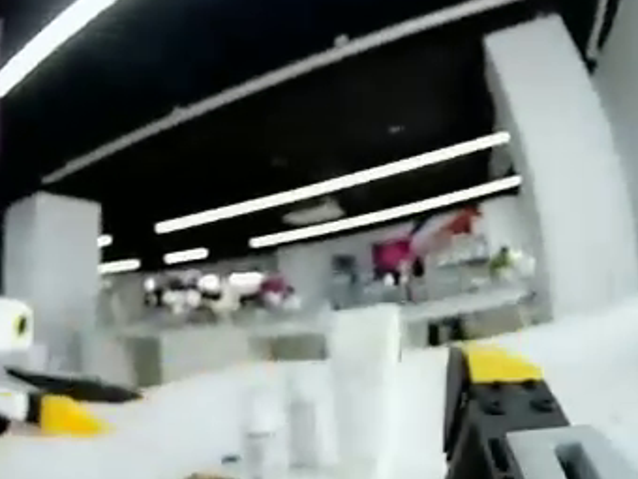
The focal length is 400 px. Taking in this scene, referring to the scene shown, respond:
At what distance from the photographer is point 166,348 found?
3067 millimetres

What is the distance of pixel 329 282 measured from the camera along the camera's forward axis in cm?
577.6

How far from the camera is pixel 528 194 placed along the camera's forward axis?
8.767 ft

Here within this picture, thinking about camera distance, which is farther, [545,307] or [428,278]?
[428,278]

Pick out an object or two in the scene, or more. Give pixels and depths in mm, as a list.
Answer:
- small bottle (261,457): 318 mm
- tall tube (366,397): 292 mm

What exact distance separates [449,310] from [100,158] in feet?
11.730

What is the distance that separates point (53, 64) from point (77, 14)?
1165mm

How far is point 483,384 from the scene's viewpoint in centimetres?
9.0

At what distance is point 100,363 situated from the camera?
3.426 meters

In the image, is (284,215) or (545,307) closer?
(545,307)

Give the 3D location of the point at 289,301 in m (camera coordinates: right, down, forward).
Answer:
(-0.394, 0.888, 5.695)

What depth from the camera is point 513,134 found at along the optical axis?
8.997ft

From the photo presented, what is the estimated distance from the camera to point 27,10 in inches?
65.95

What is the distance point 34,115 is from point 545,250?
4.469 metres

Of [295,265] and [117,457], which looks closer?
[117,457]

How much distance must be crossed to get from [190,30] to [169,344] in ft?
8.132

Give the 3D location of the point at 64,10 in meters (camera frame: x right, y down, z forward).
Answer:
(-1.317, -1.223, 1.554)

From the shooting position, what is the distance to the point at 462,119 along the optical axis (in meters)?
4.118
